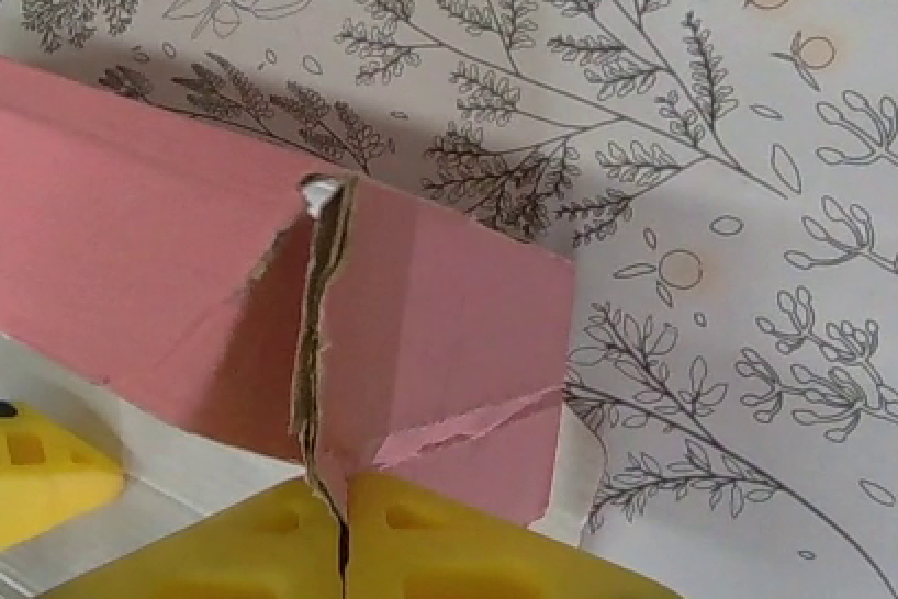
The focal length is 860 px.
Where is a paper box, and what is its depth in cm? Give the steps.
Location: (348, 334)
Opposite edges: (36, 350), (130, 101)
Apparent size = √((130 − 36)² + (350 − 101)²) = 266 px
Actual size ≈ 2.7 cm
Depth = focal length × actual size / apparent size = 860 × 2.7 / 266 = 8.7 cm
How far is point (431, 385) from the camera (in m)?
0.11
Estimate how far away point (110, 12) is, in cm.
26.4
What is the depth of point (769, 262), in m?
0.19
